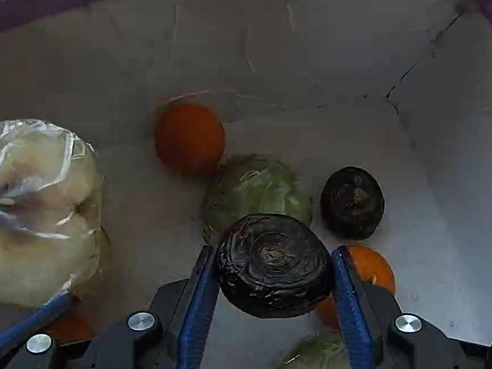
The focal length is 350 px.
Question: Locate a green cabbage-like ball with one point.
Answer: column 256, row 192

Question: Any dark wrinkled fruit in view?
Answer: Yep.

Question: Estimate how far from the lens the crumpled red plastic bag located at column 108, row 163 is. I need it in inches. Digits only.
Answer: Not found.

